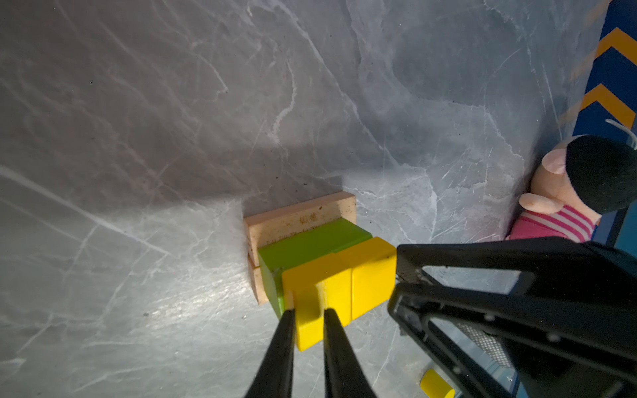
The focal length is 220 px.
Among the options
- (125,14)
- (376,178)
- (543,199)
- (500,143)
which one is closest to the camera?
(125,14)

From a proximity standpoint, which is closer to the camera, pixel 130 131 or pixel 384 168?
pixel 130 131

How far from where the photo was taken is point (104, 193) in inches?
3.97

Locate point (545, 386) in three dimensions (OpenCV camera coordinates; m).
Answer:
(0.102, 0.077, 0.097)

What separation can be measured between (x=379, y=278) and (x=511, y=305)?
0.169ft

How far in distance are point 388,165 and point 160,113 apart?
0.512ft

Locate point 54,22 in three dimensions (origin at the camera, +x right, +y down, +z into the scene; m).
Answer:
(-0.095, -0.060, 0.083)

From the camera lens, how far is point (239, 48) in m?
0.114

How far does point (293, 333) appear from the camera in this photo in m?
0.080

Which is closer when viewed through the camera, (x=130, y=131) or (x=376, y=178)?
(x=130, y=131)

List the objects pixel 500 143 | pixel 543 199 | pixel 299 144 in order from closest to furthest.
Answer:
pixel 299 144 < pixel 500 143 < pixel 543 199

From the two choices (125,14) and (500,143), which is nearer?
(125,14)

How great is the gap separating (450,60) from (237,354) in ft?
0.901

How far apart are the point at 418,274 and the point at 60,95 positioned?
178mm

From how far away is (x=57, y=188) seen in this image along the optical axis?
0.305 ft

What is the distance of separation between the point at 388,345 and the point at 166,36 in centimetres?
30.8

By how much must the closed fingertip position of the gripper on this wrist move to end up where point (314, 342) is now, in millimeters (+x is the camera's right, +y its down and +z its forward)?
(2, 12, 8)

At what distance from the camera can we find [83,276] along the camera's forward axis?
104mm

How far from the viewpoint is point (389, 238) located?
0.207 metres

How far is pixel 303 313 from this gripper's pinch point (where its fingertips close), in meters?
0.005

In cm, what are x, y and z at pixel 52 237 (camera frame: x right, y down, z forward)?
(-11.1, 1.7, 9.5)

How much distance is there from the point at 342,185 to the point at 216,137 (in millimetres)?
90

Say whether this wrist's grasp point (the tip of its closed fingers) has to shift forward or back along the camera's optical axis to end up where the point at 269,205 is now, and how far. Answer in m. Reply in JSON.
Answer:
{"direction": "forward", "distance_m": 0.047}

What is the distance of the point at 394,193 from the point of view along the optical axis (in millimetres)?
196

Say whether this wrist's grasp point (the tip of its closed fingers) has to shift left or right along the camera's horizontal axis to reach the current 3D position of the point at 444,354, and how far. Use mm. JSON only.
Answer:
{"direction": "right", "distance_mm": 57}

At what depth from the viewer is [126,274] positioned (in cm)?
11.2

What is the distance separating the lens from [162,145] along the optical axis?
10.7cm
